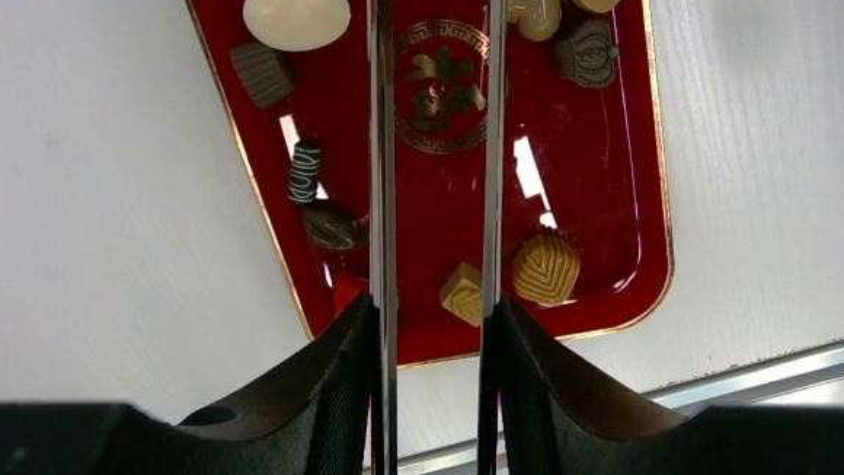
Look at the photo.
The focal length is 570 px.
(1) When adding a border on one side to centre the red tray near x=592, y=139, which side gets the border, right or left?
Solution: right
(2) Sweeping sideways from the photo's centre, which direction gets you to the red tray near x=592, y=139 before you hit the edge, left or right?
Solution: right
